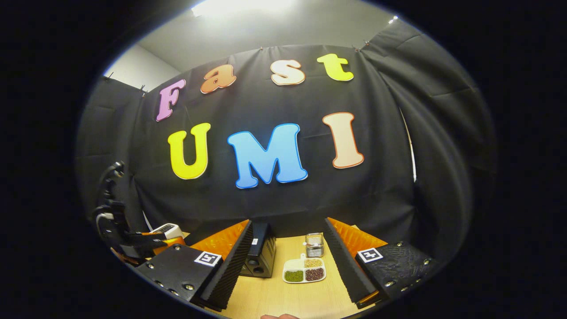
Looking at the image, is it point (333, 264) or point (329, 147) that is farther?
point (329, 147)

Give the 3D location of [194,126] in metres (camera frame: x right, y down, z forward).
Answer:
(-0.489, -0.222, 0.631)

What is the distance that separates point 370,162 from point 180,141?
103.1 cm

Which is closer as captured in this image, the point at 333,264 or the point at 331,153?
the point at 333,264

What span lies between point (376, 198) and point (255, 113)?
31.38 inches

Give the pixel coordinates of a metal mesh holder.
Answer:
(314,245)

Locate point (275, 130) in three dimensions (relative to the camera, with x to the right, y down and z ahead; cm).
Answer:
(-4.1, -17.0, 63.3)

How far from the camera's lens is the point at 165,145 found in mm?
633

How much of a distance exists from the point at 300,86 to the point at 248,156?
47.4 cm

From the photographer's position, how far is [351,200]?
63.9cm

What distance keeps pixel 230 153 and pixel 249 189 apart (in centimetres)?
21.4

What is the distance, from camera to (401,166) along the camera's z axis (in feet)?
1.923

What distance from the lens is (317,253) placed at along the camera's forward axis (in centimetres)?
45.4

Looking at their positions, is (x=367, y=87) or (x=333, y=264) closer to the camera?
(x=333, y=264)

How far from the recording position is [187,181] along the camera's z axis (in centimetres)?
64.7

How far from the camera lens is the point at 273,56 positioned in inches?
24.46

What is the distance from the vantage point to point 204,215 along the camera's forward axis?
65.6cm

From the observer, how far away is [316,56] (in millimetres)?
614
